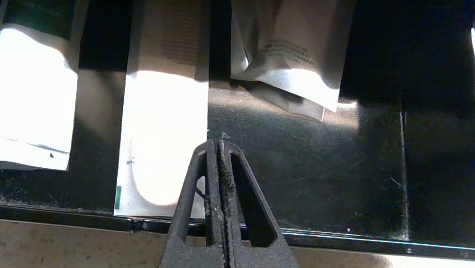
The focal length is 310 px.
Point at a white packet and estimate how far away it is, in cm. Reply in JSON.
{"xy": [290, 25], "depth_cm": 14.4}
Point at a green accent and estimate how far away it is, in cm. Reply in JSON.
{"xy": [40, 9], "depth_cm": 13.6}
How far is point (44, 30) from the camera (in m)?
0.136
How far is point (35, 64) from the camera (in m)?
0.134
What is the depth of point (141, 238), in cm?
14.3
